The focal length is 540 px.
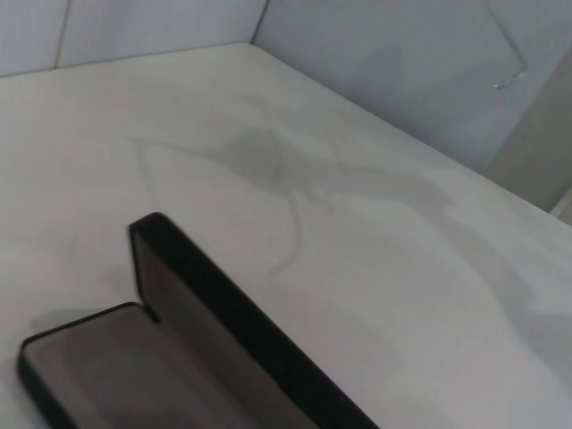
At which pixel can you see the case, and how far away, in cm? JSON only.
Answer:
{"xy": [193, 357], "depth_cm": 28.9}

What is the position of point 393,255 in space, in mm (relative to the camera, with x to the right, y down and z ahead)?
(100, 33, 480)

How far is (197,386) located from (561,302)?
41.1cm

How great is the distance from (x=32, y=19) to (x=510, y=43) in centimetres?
57.0

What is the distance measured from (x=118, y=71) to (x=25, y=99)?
0.427 feet

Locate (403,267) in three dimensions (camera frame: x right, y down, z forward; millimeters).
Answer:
(106, 43, 469)

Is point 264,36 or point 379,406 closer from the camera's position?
point 379,406

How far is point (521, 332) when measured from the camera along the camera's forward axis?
1.516 feet

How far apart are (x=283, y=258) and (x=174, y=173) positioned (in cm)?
11.5

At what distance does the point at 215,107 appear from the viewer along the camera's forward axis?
22.78 inches

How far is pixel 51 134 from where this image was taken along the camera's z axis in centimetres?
41.2

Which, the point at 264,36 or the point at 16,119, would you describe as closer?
the point at 16,119

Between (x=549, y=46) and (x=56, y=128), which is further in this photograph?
(x=549, y=46)

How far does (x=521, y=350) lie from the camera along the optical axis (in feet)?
1.439

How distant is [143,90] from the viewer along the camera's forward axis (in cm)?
53.9

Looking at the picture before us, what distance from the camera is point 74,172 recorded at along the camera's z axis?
0.387 meters

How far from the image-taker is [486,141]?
770 mm

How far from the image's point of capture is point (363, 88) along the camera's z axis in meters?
0.797
